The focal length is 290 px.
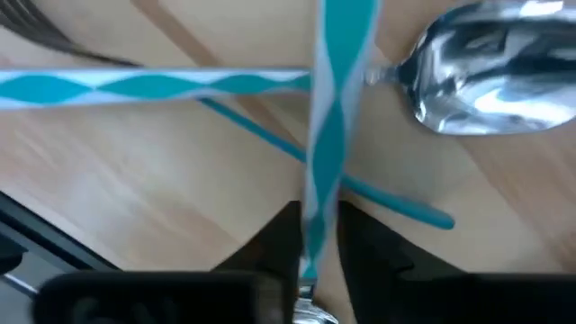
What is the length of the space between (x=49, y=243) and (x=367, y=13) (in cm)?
16.1

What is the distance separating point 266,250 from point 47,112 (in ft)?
0.318

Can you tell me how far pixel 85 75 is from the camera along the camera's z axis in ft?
0.292

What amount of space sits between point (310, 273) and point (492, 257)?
0.075 m

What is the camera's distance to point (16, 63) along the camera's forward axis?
0.313ft

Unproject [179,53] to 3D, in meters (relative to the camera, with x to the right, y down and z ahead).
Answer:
(-0.035, -0.034, 0.091)

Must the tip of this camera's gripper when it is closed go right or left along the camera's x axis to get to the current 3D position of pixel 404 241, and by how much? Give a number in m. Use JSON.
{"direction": "right", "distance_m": 0.018}

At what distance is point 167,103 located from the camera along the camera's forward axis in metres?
0.098

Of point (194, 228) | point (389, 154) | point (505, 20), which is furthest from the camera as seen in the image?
point (194, 228)

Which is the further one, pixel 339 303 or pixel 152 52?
pixel 339 303

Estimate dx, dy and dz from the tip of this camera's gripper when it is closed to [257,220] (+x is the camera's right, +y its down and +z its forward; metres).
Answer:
(-0.025, 0.005, 0.009)

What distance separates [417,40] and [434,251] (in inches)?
3.26

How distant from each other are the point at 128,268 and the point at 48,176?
0.175 feet

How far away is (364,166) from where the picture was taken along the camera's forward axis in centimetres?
10.4

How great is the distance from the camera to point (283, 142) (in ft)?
0.336

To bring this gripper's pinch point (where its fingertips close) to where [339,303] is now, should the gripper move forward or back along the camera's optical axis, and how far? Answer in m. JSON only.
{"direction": "forward", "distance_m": 0.028}

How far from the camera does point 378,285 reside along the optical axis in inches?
2.54

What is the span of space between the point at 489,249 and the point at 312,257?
72mm

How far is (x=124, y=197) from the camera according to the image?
118mm

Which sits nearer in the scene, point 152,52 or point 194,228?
point 152,52

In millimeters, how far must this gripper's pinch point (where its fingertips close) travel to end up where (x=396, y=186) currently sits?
29

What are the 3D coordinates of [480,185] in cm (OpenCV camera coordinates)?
(6.8, 0.8, 10.4)

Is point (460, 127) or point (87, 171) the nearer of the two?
point (460, 127)

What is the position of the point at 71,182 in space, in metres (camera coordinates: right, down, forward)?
(-0.089, 0.008, 0.116)

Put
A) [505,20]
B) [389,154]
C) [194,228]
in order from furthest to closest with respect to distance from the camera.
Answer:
[194,228]
[389,154]
[505,20]

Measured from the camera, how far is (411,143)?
0.326ft

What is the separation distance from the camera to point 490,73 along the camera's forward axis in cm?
8.5
